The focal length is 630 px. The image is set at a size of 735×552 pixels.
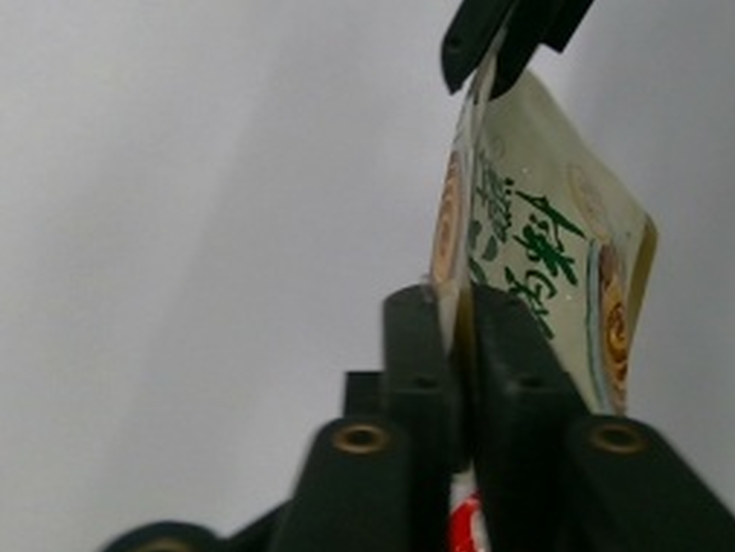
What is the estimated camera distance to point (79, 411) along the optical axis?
247mm

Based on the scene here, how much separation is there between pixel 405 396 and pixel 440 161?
199mm

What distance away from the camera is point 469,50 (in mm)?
146

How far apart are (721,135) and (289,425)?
213 millimetres

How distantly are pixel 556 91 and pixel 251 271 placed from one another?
5.98 inches

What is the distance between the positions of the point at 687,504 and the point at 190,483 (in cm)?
20.7

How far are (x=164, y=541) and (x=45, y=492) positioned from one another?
213mm

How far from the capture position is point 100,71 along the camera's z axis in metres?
0.300

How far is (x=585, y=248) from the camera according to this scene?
18.0cm

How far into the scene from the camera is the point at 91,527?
9.15 inches

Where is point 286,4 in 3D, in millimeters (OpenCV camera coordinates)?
(-38, -128, 303)

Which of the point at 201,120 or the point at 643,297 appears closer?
the point at 643,297

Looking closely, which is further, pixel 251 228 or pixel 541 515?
pixel 251 228

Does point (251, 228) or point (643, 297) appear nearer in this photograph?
point (643, 297)

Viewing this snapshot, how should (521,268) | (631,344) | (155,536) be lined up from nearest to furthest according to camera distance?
(155,536) < (521,268) < (631,344)

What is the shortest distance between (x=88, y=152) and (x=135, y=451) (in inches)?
5.32

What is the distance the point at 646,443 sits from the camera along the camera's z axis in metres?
0.071

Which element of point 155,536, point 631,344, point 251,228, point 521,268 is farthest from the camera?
point 251,228

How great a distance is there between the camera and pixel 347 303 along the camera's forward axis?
252 mm

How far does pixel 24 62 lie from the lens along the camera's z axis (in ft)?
1.002

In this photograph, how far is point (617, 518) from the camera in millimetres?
58

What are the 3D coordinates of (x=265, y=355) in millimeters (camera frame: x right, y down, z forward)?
(-40, 31, 248)

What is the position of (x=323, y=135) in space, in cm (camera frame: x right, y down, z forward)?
(-1.9, -6.1, 27.8)
